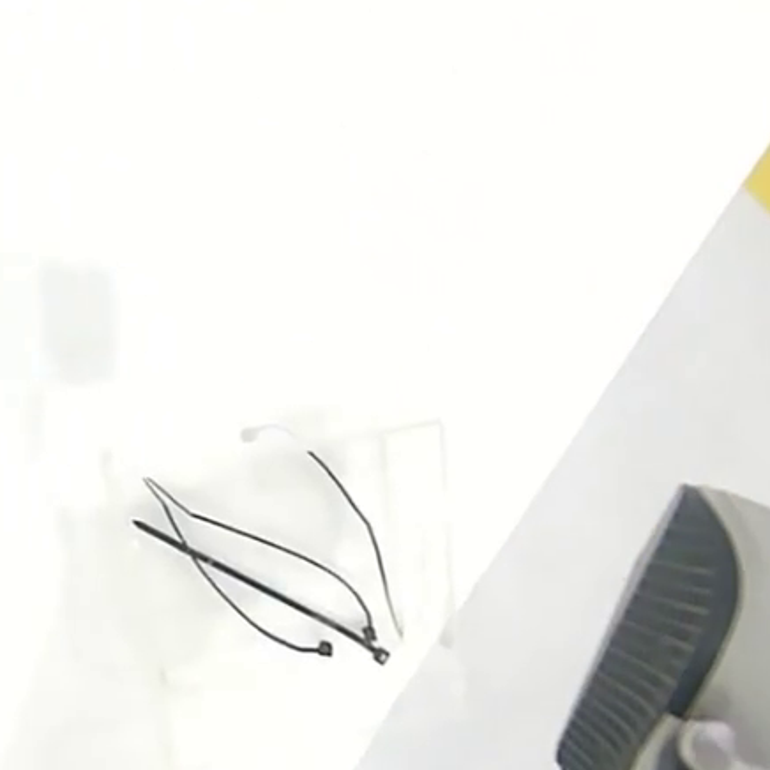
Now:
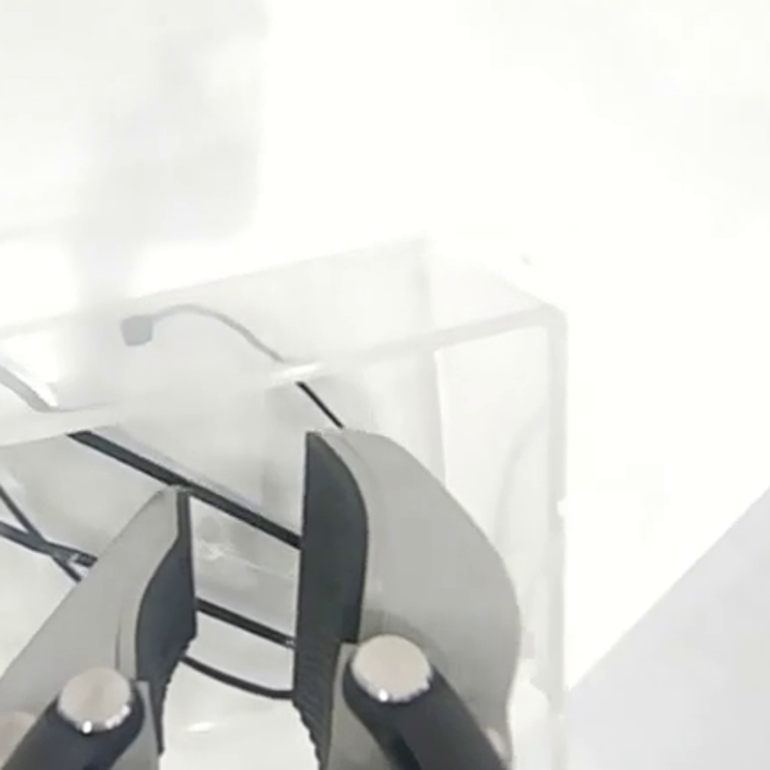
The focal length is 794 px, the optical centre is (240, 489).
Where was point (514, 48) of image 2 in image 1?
[394, 302]
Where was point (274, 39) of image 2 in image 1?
[287, 297]
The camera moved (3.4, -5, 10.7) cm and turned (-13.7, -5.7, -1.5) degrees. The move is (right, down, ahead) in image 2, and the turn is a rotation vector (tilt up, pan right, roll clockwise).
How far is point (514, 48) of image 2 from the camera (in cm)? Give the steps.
Match in image 1: (394, 302)
Lens distortion: small
Corrected for the turn = (394, 302) rotated by (13.7, 5.7, 1.5) degrees = (505, 83)
Parallax in y = 83 - 48 = 35 px
Pixels from centre = 83 - 489 = -406 px
Depth = (focal length * move down - pixels from centre * move ahead) / parallax = (794 * (-5) - (-406) * 10.7) / 35 = (-3970 - (-4344.2)) / 35 = 374.2 / 35 = 10.7 cm
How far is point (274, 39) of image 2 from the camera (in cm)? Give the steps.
Match in image 1: (287, 297)
Lens distortion: small
Corrected for the turn = (287, 297) rotated by (13.7, 5.7, 1.5) degrees = (384, 78)
Parallax in x = 384 - 274 = 110 px
Pixels from centre = 384 - 240 = 144 px
Depth = (focal length * move right - pixels from centre * move ahead) / parallax = (794 * 3.4 - 144 * 10.7) / 110 = (2699.6 - 1540.8) / 110 = 1158.8 / 110 = 10.5 cm
